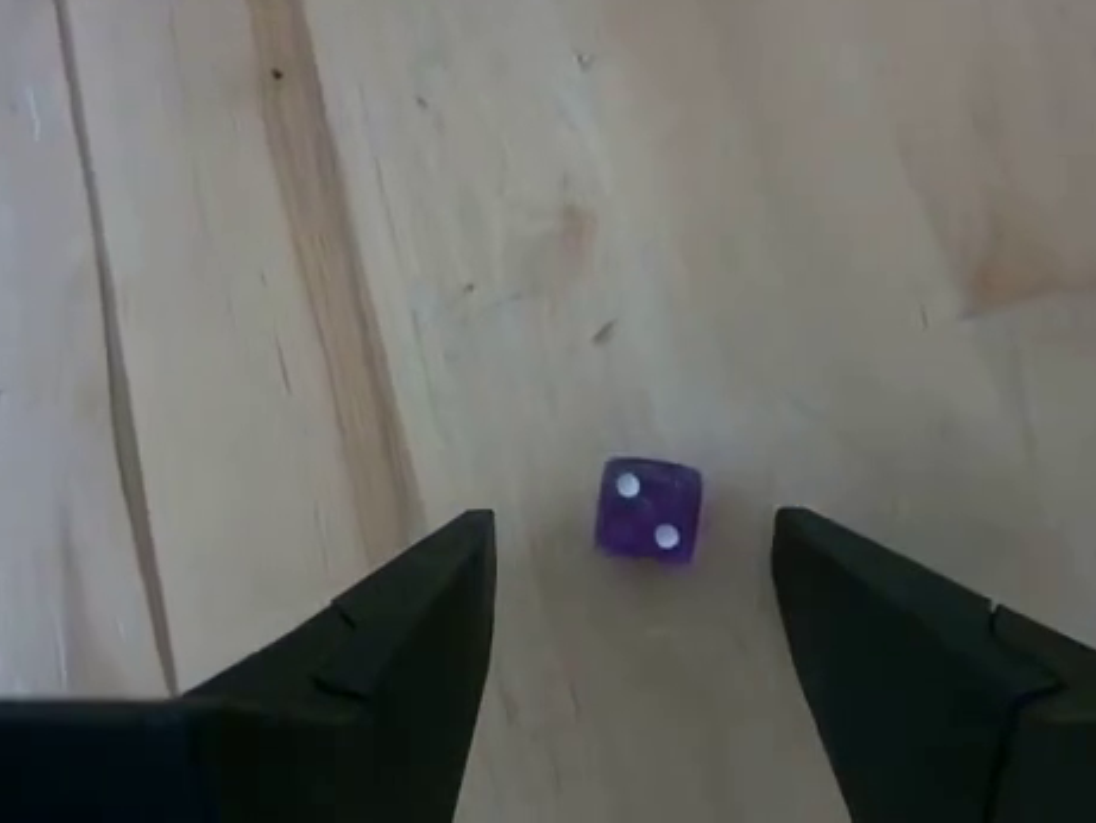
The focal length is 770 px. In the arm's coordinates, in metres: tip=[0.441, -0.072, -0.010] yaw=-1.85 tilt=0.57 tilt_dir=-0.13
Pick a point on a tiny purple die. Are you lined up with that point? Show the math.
Tiny purple die: at (650, 512)
Going straight down, the gripper lands at: (641, 536)
Offset right in the picture ≈ 0.002 m
Offset up in the picture ≈ 0.003 m
Picture right, in the arm's axes = (cos(yaw), sin(yaw)) = (cos(-1.85), sin(-1.85)) = (-0.276, -0.961)
Picture up, in the arm's axes = (-sin(yaw), cos(yaw)) = (0.961, -0.276)
Move = offset right × picture right + offset up × picture up = 0.002 × (-0.276, -0.961) + 0.003 × (0.961, -0.276) = (0.002, -0.003) m
Goal = tip + move = (0.441, -0.072) + (0.002, -0.003) = (0.443, -0.075) m
Distance to move = √(0.002² + (-0.003)²) = 0.004 m
Lined up (within 0.02 m)? 0.004 < 0.02, so yes
